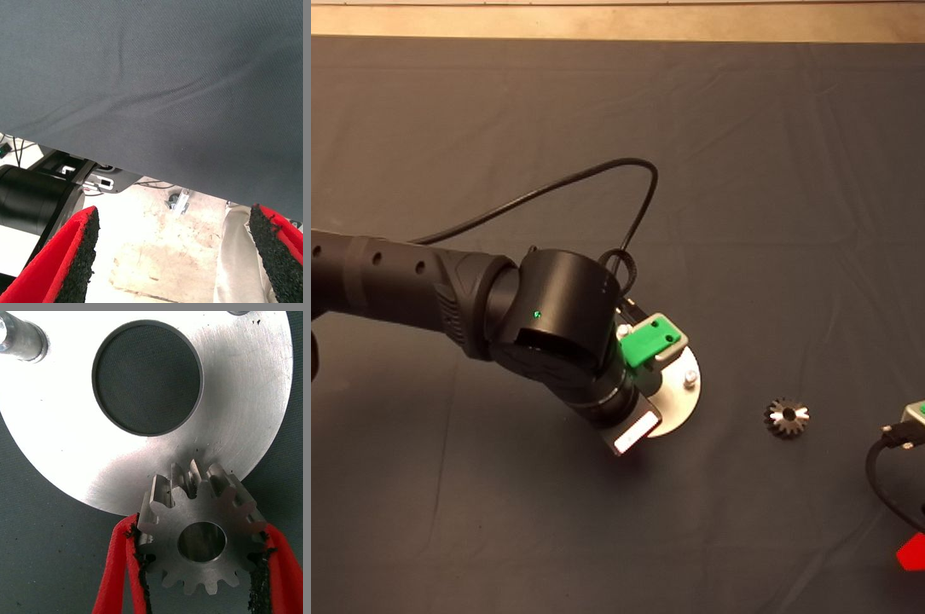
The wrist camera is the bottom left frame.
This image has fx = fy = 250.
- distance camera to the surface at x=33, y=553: 14 centimetres
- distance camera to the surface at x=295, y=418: 12 centimetres
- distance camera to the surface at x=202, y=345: 11 centimetres
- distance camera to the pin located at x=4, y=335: 8 centimetres
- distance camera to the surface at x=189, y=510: 7 centimetres
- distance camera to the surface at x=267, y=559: 7 centimetres
